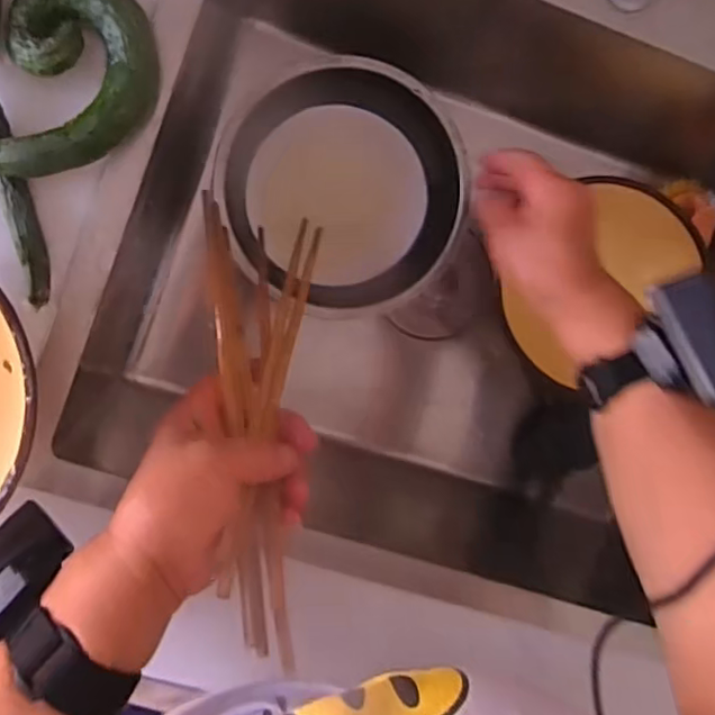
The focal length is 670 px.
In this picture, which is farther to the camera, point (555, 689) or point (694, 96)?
point (694, 96)

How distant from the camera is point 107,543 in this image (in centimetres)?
32.4

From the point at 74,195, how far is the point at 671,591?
1.260 ft

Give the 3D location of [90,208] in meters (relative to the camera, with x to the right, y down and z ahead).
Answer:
(-0.157, -0.089, 0.369)

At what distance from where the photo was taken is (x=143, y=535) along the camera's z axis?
1.041 ft

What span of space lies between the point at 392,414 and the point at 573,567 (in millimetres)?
292

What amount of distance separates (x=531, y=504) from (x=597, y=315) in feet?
1.044

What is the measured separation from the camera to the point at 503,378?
853 mm

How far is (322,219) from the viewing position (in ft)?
1.726

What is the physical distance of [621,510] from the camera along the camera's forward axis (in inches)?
16.08

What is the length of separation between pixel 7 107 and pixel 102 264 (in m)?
0.105

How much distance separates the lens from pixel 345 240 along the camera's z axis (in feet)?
1.750

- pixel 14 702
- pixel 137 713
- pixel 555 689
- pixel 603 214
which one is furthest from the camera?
pixel 603 214

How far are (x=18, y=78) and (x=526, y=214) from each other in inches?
12.67

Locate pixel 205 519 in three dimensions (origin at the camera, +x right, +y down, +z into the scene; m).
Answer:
(-0.075, 0.074, 0.331)

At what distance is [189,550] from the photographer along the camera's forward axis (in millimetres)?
331

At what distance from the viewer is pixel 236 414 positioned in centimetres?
38.5

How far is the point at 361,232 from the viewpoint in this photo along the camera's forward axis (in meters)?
0.535

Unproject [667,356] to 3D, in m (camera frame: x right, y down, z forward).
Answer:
(0.162, -0.005, 0.374)

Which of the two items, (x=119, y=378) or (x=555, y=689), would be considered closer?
(x=555, y=689)

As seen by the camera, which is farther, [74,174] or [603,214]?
[603,214]

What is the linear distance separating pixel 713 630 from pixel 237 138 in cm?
41.7

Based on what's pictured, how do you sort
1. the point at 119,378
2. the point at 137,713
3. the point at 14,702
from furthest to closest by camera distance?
the point at 119,378
the point at 137,713
the point at 14,702
